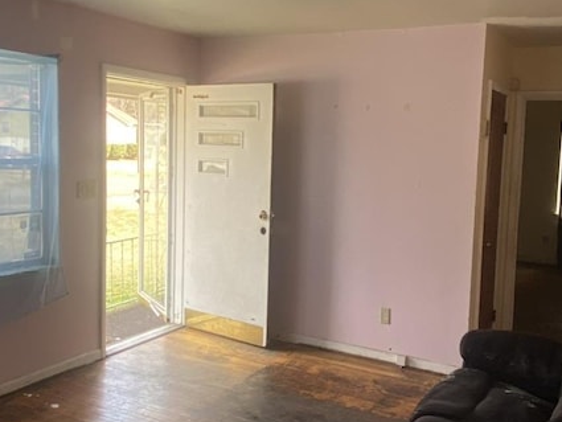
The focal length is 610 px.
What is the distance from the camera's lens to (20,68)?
345cm

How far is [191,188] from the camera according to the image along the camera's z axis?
4866 mm

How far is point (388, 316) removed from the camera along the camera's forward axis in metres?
4.27

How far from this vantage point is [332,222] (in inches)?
175

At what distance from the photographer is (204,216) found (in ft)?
15.8

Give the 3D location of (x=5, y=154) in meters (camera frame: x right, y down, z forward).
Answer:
(-1.53, -0.32, 3.42)

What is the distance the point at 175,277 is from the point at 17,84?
7.02 feet

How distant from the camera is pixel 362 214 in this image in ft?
14.2

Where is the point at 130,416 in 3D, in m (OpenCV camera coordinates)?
(-0.83, 1.13, 3.37)

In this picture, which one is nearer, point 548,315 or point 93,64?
point 93,64

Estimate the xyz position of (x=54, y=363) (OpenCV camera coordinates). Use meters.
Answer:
(-1.44, 0.97, 3.92)

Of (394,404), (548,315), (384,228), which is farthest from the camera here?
(548,315)

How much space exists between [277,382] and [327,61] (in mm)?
2259

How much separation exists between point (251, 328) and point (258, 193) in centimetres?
103

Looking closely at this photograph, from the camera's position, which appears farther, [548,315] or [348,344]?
[548,315]

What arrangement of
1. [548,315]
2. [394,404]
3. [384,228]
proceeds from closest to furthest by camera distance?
[394,404], [384,228], [548,315]

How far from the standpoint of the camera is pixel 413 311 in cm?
418

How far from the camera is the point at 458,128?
12.8 ft

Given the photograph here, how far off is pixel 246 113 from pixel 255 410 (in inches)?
83.6

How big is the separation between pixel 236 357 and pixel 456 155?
2.07 metres

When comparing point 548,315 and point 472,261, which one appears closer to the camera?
point 472,261

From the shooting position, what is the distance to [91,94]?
13.0 ft

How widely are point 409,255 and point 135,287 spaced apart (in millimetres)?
2918
